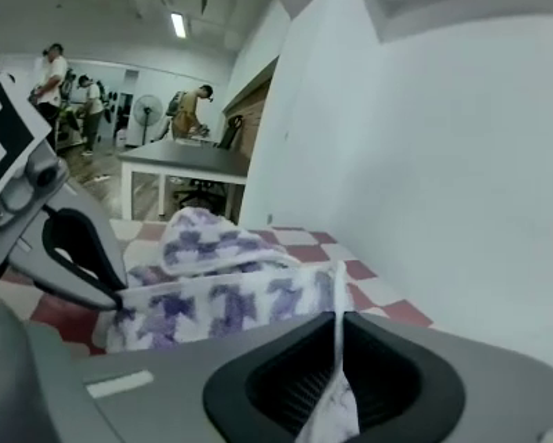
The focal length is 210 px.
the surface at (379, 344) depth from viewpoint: 0.07 m
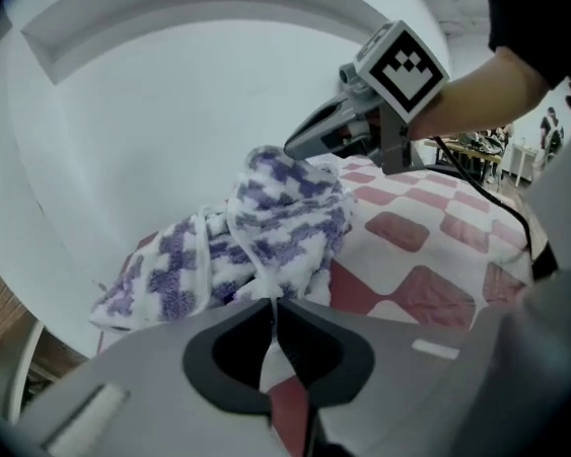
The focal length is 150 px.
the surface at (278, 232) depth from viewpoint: 0.16 m
